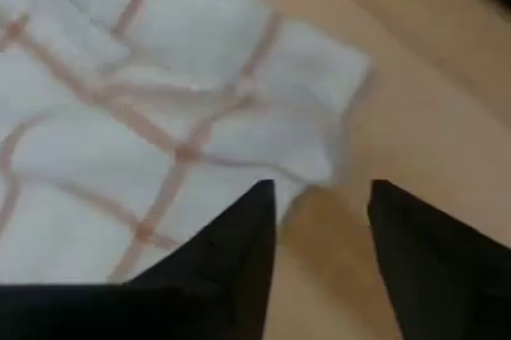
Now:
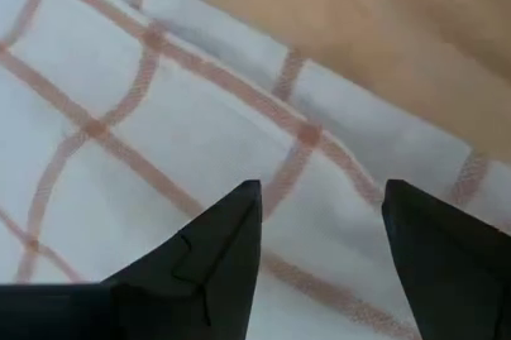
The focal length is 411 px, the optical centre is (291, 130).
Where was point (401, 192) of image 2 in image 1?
on the gripper
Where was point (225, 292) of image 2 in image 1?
on the gripper
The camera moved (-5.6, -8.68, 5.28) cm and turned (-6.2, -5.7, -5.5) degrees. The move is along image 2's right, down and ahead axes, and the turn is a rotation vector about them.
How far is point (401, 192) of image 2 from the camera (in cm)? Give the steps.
Same point in image 1: it moves with the camera, so can't triangulate
Depth by eye ≈ 9.6 cm
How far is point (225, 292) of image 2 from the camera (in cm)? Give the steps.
Same point in image 1: it moves with the camera, so can't triangulate
Depth by eye ≈ 6.7 cm
